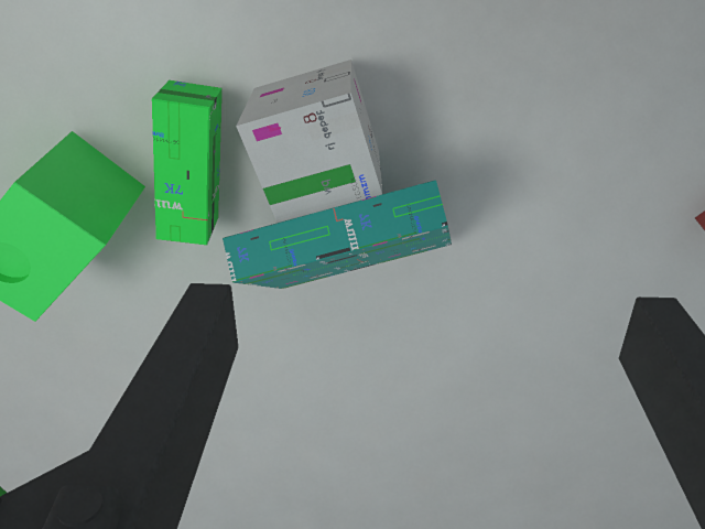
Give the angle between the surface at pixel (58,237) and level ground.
0 degrees.
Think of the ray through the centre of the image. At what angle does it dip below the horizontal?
58 degrees.
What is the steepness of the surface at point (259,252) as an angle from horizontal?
37 degrees.
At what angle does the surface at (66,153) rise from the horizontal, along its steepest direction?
90 degrees.
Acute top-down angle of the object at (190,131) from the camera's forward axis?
8 degrees.
